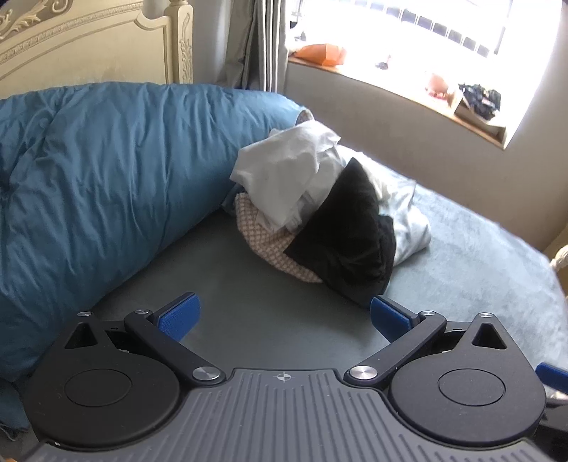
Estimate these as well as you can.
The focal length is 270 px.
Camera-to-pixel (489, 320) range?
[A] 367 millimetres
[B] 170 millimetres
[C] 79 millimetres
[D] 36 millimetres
C

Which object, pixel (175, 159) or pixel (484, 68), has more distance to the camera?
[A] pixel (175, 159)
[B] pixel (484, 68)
B

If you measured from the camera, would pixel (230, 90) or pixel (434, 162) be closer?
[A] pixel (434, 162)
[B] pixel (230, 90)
B

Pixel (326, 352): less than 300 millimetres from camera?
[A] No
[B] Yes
A

